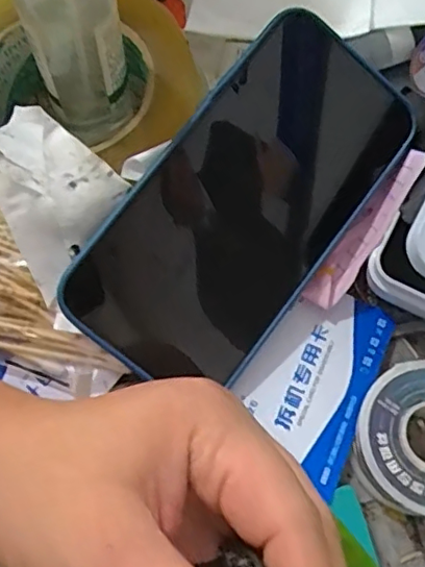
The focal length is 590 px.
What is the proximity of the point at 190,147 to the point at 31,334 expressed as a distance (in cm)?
10.4

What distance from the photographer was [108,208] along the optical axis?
0.238 metres

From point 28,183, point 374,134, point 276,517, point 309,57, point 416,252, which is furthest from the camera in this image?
point 374,134

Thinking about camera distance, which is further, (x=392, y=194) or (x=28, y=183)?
(x=392, y=194)

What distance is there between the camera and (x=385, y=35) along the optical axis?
0.265 m

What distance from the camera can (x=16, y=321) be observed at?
257 mm

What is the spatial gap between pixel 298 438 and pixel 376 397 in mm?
38

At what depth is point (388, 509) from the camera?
0.809 ft

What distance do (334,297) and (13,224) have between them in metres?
0.139

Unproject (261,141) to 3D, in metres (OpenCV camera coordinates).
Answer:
(0.023, -0.066, 0.271)

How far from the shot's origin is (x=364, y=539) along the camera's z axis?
0.781 ft

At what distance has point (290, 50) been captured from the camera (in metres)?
0.254

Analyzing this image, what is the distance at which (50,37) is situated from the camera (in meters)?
0.251

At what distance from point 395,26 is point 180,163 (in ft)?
0.398

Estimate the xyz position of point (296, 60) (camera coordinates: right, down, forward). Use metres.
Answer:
(0.038, -0.100, 0.260)

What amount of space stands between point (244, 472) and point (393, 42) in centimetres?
20.3

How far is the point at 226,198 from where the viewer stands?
0.894 ft

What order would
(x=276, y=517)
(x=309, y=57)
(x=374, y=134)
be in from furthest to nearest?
(x=374, y=134), (x=309, y=57), (x=276, y=517)

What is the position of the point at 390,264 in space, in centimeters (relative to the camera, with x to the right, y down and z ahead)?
(7.1, -0.8, 23.8)

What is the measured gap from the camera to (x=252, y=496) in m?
0.170

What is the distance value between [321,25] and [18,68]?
151 mm

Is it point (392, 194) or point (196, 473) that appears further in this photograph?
point (392, 194)

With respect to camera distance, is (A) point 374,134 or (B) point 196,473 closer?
(B) point 196,473
